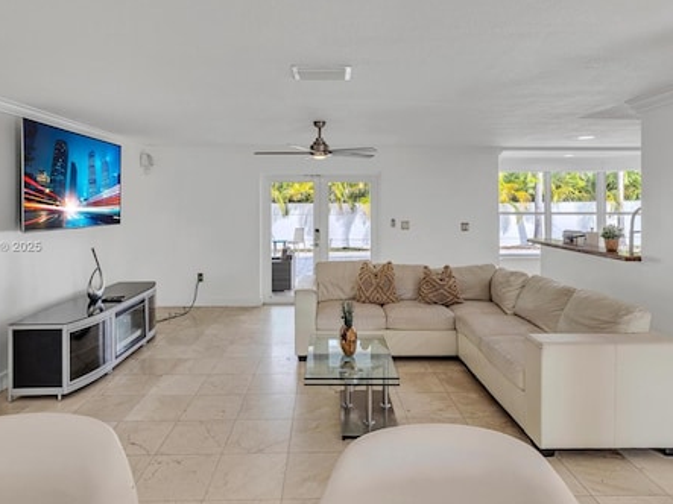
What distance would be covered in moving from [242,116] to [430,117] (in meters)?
1.78

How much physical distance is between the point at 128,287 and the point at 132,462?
2.73 metres

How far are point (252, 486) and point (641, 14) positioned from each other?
288 centimetres

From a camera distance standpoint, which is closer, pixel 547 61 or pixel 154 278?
pixel 547 61

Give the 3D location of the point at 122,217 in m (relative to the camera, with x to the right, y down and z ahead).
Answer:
(-2.72, -0.44, 5.74)

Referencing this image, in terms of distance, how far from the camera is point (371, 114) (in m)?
4.16

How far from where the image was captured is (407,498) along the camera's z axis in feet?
2.72

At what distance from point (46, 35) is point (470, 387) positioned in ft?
11.7

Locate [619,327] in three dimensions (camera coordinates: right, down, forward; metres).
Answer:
(1.73, 0.46, 2.81)

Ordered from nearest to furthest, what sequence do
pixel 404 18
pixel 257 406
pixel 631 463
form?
1. pixel 404 18
2. pixel 631 463
3. pixel 257 406

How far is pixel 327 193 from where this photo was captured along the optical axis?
668cm

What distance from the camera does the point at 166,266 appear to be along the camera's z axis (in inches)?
256

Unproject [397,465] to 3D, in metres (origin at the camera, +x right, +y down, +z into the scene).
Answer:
(0.11, 0.40, 0.87)

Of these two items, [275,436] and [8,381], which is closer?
[275,436]

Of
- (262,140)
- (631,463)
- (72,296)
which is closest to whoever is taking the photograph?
(631,463)

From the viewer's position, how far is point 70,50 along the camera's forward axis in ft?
7.95

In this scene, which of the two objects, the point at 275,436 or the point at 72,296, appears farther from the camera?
the point at 72,296

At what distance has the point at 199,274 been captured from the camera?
6.53m

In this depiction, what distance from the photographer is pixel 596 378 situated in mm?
2557

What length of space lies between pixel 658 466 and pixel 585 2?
2.43 metres

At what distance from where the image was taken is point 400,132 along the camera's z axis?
520cm

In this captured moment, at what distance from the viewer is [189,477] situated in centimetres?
240

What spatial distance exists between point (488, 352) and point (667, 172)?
71.9 inches
